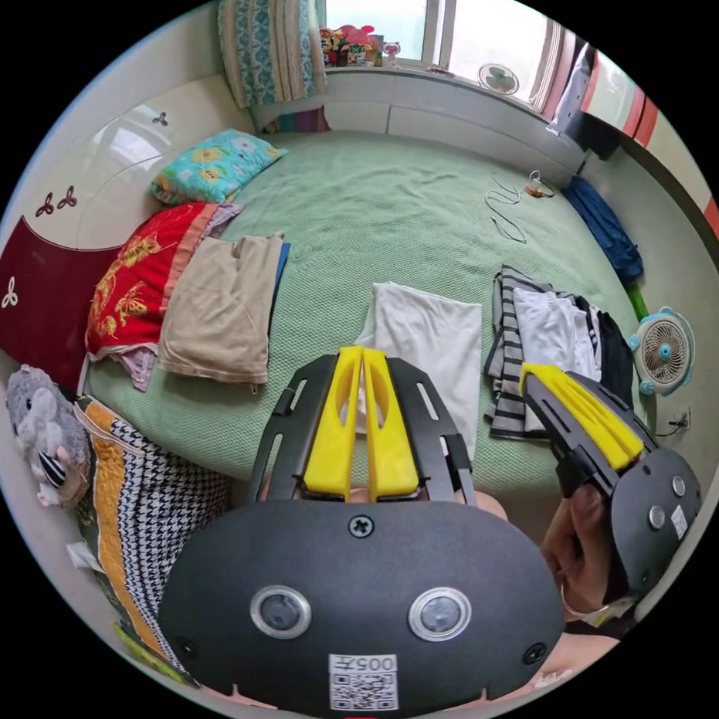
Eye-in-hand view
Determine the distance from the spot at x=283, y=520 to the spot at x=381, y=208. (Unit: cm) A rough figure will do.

They're about 87 cm apart.

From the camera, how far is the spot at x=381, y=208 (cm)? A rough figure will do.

Approximately 68 cm.

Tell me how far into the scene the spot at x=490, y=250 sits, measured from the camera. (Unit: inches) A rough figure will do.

It's 24 in away.

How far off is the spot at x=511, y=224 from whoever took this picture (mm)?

About 699 mm from the camera.

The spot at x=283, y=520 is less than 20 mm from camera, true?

Nope

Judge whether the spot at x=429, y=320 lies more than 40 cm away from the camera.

Yep

